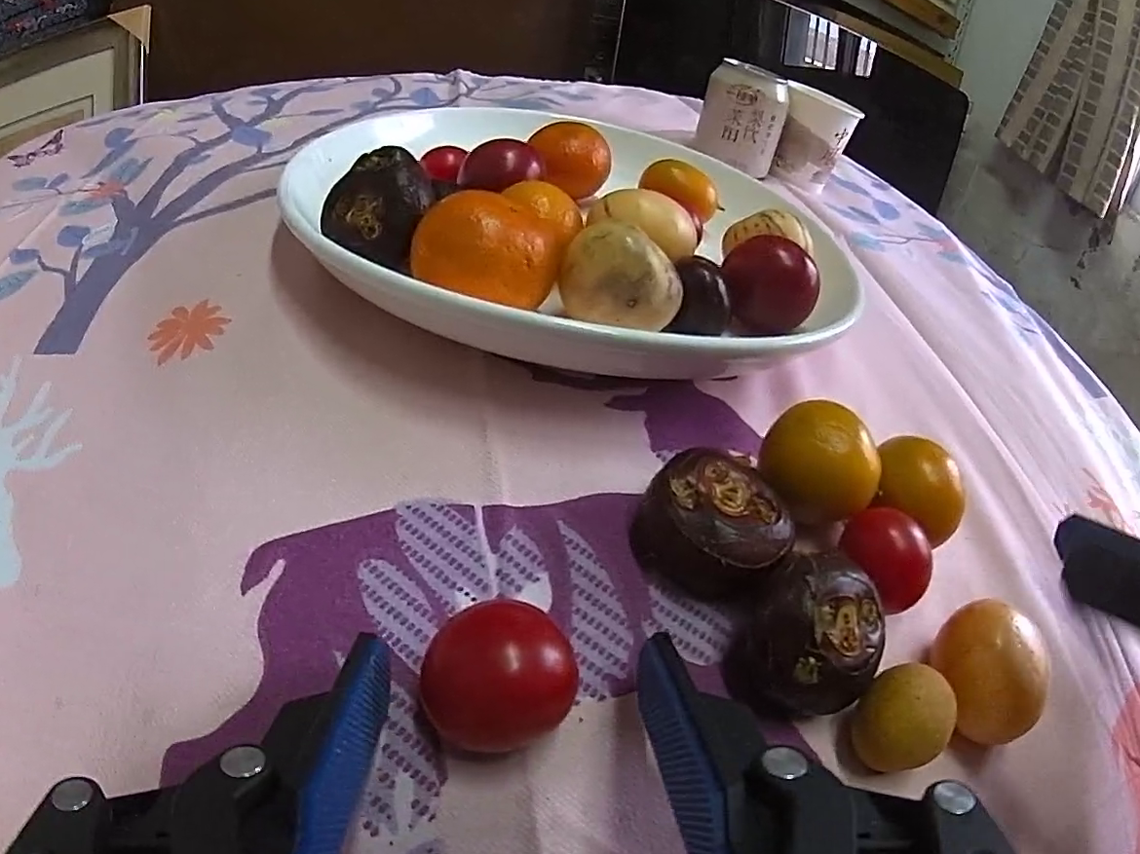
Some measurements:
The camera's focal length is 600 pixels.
By true physical size, the smaller of the paper cup and the small red tomato @ (501, 674) is the small red tomato.
Pushing the paper cup to the small red tomato @ (501, 674) moves it, in depth from the camera, closer
The move from the paper cup @ (820, 125) to the large dark purple fruit @ (810, 648) in camera left/right, up/down and forward/back is 17.6 cm left, 32.5 cm down and 23.7 cm back.
The paper cup is placed, relative to the white plate @ (522, 335), to the right in this shot.
The large dark purple fruit @ (810, 648), as compared with the small red tomato @ (501, 674), is found further to the right in the image.
Vertical direction of the small red tomato @ (501, 674) from the white plate @ (522, 335) in the frame: down
